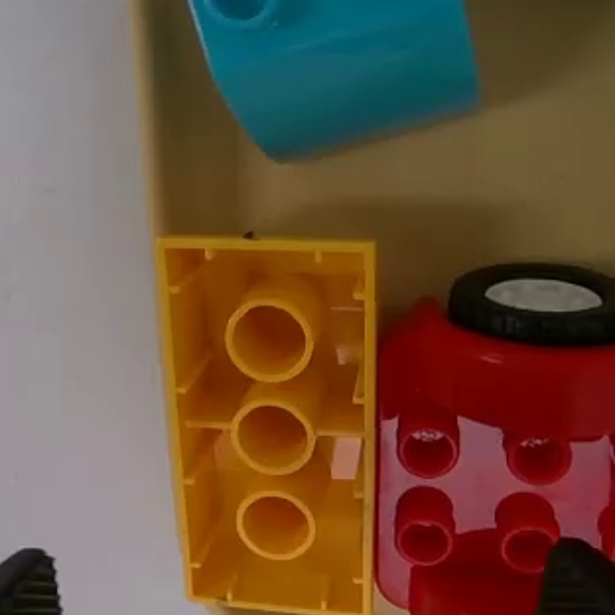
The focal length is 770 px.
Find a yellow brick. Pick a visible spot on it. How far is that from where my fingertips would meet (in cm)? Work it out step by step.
Where the fingertips would meet: at (300, 588), depth ~ 9.5 cm
Yellow brick: at (276, 489), depth ~ 12.3 cm
Forward = object depth - fingertip depth = 12.3 - 9.5 = 2.8 cm
Right of the fingertips ~ -0.4 cm
Down from the fingertips ~ -0.6 cm
Straight-line distance = sqrt(forward**2 + right**2 + down**2) = sqrt(2.8**2 + (-0.4)**2 + (-0.6)**2) = 2.9 cm
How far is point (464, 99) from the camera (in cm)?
10.9
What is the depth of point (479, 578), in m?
0.123
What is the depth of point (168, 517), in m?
0.162
